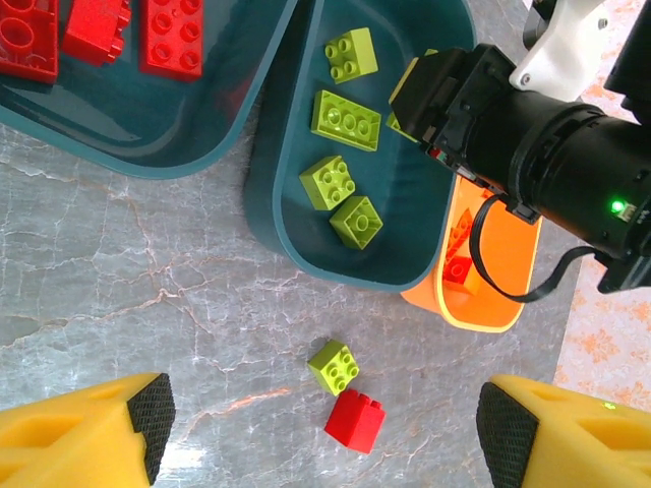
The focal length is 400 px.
Give me the range from the camera to the spot at pixel (254, 178). [cm] Just the number.
Answer:
26.4
What's the camera's distance to the loose green brick at (335, 367)? [cm] Just the number.
Answer:
32.5
Check: the spot at pixel (410, 194) nearer than 14 cm to camera? True or false?
Answer:
false
Estimate how far from the lens the spot at pixel (593, 155) is. [cm] Just the number.
Answer:
17.8
Any idea how far the red brick at (355, 419) is from the spot at pixel (232, 172)? [cm] Just the number.
Answer:
22.4
How much distance separates the camera from the red brick at (355, 419)? [cm] Just the number.
Answer:
33.5
What margin of depth does the spot at pixel (386, 135) have over the spot at pixel (232, 172)? [cm] Just the number.
Answer:
8.2
Depth estimate for the spot at pixel (469, 207), please. [cm] Just the number.
Answer:
42.7
